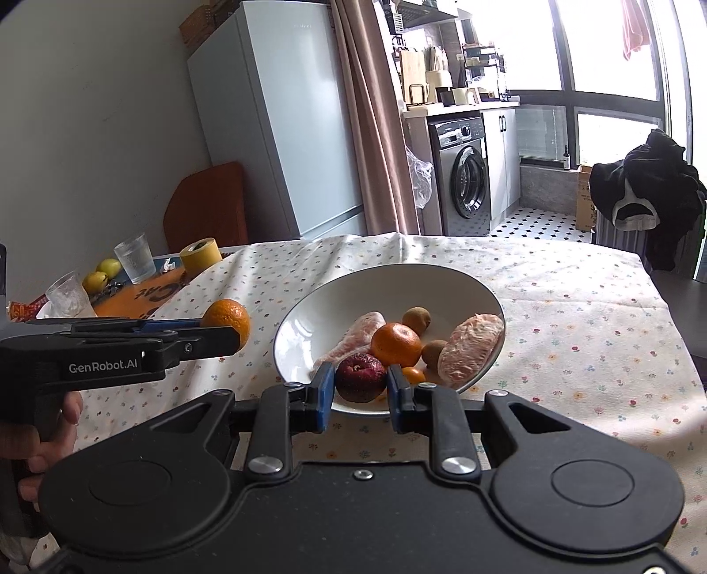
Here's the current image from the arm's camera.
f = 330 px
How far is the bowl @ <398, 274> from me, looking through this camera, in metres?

0.369 m

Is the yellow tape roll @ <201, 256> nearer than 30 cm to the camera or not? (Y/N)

N

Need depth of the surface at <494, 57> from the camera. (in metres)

2.008 m

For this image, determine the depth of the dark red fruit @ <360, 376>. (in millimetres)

124 mm

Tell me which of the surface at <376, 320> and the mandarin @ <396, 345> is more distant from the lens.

the surface at <376, 320>

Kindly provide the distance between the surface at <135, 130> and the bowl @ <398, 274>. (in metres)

1.330 m

